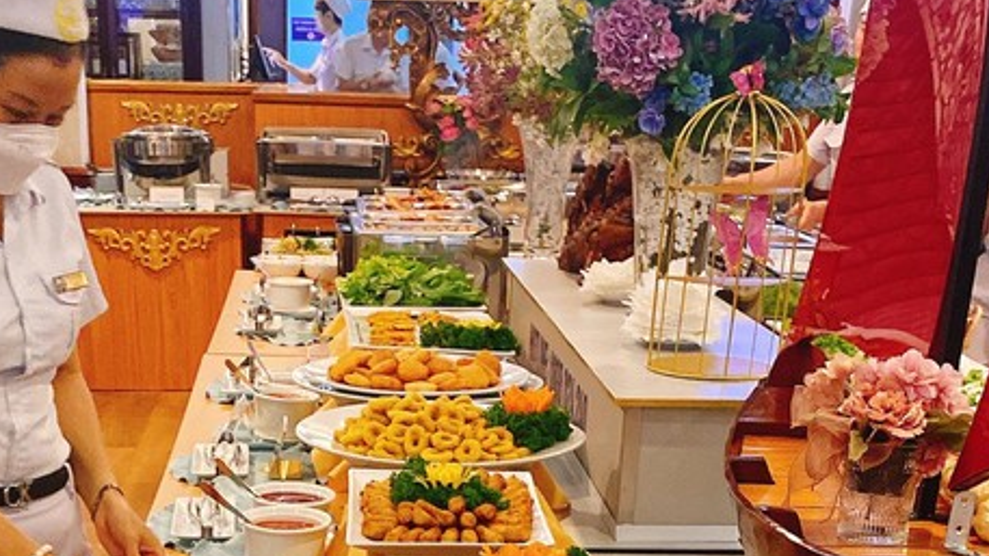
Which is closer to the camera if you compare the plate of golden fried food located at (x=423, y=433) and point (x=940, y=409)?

point (x=940, y=409)

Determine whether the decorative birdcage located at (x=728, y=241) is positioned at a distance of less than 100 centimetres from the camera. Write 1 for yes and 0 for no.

0

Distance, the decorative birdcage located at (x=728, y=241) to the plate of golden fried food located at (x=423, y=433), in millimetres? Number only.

536

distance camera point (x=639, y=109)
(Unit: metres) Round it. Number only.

2.83

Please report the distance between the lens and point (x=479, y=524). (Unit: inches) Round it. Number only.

88

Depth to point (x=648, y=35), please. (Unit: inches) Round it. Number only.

104

